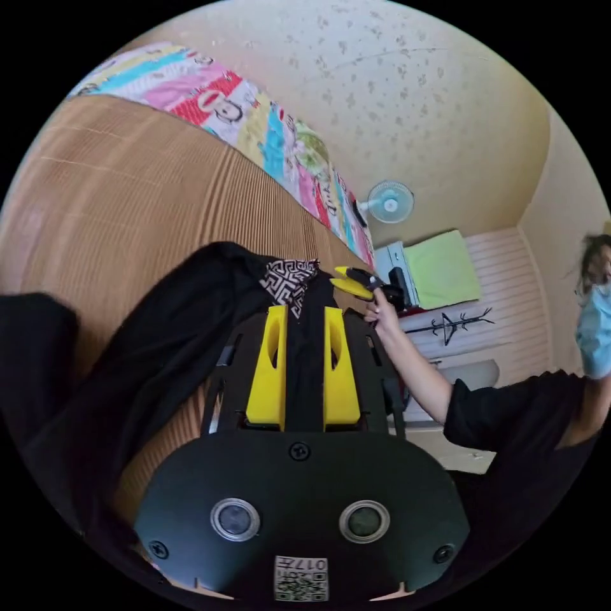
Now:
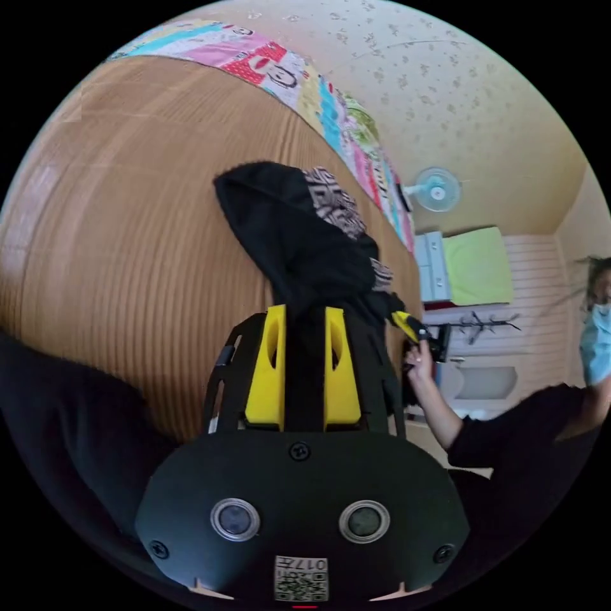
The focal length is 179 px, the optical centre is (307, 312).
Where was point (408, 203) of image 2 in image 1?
[364, 218]
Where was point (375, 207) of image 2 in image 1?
[322, 226]
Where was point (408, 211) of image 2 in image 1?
[363, 226]
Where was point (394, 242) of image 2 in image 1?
[346, 257]
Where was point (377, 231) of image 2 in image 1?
[323, 248]
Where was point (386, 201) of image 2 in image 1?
[336, 219]
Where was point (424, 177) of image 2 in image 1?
[377, 191]
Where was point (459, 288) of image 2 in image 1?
[426, 293]
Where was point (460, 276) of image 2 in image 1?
[425, 281]
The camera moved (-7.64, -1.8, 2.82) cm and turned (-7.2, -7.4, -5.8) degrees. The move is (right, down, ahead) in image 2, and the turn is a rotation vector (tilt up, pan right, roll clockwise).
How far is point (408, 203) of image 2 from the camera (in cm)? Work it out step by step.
Match in image 1: (364, 218)
Lens distortion: too large to triangulate
Depth ≈ 108.7 cm
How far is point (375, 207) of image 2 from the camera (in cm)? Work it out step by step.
Match in image 1: (322, 226)
Lens distortion: too large to triangulate
Depth ≈ 58.2 cm
